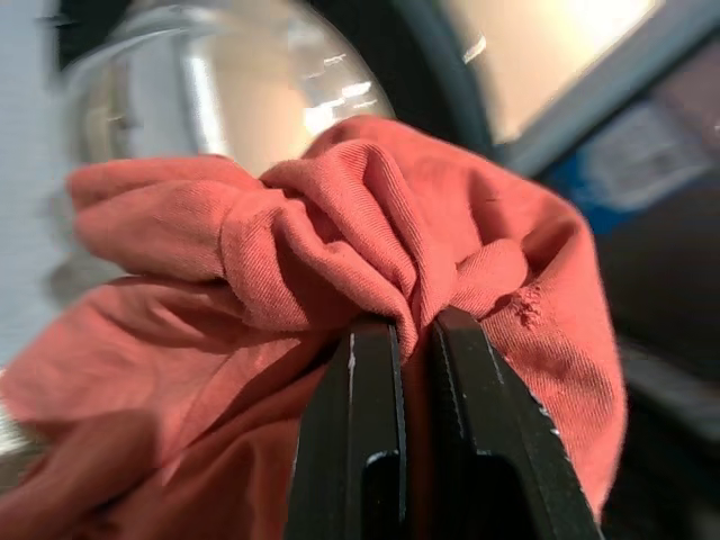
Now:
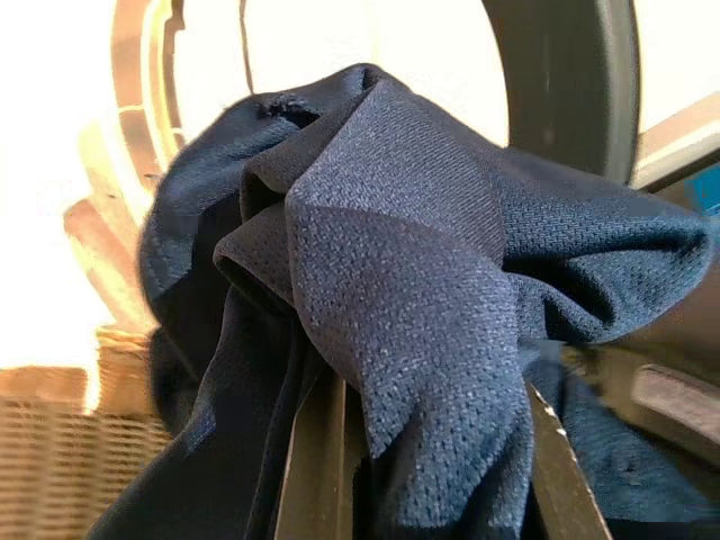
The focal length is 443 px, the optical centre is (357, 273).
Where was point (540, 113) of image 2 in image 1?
hidden
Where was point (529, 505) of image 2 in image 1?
on the gripper
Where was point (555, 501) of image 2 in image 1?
on the gripper
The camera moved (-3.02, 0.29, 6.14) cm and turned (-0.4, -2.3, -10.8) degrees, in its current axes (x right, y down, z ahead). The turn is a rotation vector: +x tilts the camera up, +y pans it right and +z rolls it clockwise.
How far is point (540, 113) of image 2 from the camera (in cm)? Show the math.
Match in image 1: hidden, so can't triangulate
Estimated depth ~ 21.5 cm
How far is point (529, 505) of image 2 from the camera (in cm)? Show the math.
Match in image 1: it moves with the camera, so can't triangulate
Estimated depth ~ 6.4 cm
